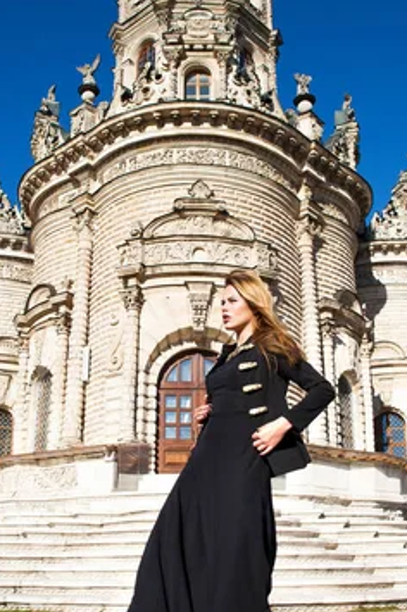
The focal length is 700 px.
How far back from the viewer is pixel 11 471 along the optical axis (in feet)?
61.7

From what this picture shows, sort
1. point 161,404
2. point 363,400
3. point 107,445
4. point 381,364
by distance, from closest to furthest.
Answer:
1. point 107,445
2. point 161,404
3. point 363,400
4. point 381,364

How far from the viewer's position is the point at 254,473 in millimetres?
4052

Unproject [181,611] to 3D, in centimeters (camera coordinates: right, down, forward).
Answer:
(-12, 169, 386)

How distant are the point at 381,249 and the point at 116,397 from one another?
15.7 meters

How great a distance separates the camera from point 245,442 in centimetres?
415

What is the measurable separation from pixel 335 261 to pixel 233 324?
21.1m

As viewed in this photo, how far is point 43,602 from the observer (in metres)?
9.70

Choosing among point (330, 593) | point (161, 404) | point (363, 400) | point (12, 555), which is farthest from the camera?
point (363, 400)

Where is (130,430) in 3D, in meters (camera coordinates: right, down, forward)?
(-2.00, 3.41, 19.27)

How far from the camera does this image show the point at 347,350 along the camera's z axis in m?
24.2

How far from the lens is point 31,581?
33.6ft

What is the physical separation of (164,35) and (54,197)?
7.08 m

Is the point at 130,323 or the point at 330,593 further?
the point at 130,323

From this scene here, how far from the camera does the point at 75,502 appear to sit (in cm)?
1678

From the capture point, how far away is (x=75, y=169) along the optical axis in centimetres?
2455

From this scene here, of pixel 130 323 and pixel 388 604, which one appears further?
pixel 130 323

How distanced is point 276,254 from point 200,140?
442cm

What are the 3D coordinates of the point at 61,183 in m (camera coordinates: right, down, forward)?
(-5.13, -4.41, 25.69)

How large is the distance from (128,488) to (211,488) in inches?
524

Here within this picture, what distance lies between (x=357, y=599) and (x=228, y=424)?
704 cm

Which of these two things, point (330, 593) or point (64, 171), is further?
point (64, 171)

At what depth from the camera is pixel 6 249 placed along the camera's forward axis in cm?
3034
